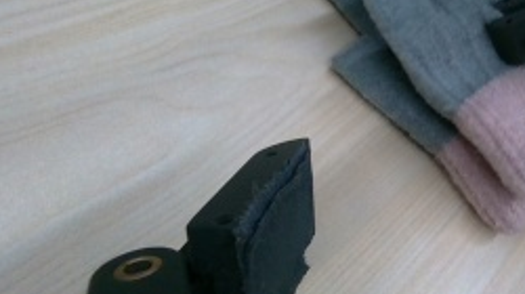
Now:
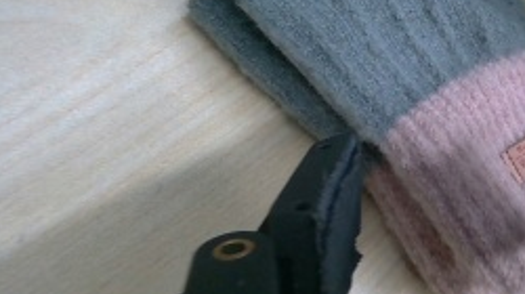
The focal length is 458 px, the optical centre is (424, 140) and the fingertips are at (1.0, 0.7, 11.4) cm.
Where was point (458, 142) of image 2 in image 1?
[500, 111]
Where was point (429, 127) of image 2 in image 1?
[482, 103]
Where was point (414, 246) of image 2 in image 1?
[472, 191]
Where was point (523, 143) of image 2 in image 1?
out of view
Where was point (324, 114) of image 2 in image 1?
[415, 111]
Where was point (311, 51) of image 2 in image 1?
[419, 65]
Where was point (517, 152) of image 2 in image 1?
out of view
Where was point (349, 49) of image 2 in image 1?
[438, 63]
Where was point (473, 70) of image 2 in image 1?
[508, 71]
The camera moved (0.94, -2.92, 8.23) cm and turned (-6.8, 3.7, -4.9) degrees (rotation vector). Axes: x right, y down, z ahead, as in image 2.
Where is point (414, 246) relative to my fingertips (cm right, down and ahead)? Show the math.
Same point in image 1: (472, 191)
Lens distortion: small
With the camera's turn undone = (472, 191) rotated by (6.8, -3.7, 4.9) degrees = (440, 139)
Disparity in y = 139 − 246 = -107 px
Pixels from centre = 139 − 140 = -1 px
Depth = (focal length × move down − pixels from centre × move ahead) / disparity = (458 × (-2.92) − (-1) × 8.23) / (-107) = (-1337.36 − (-8.23)) / (-107) = -1329.13 / (-107) = 12.4 cm
Right of the camera = (x − centre x) × depth / focal length = (414 − 424) × 12.4 / 458 = -0.3 cm
Down from the camera = (y − centre y) × depth / focal length = (246 − 140) × 12.4 / 458 = 2.9 cm
Offset = (right, down, depth) − fingertips = (-0.3, 2.9, 12.4) − (1.0, 0.7, 11.4) = (-1.3, 2.2, 1.0) cm
Between the fingers? no
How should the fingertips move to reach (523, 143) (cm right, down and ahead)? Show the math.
Same point in image 1: out of view, so can't triangulate
Depth ≈ 15.1 cm
Right of the camera = (x − centre x) × depth / focal length = (523 − 424) × 15.1 / 458 = 3.3 cm
Down from the camera = (y − centre y) × depth / focal length = (143 − 140) × 15.1 / 458 = 0.1 cm
Offset = (right, down, depth) − fingertips = (3.3, 0.1, 15.1) − (1.0, 0.7, 11.4) = (2.3, -0.6, 3.7) cm
Between the fingers? no
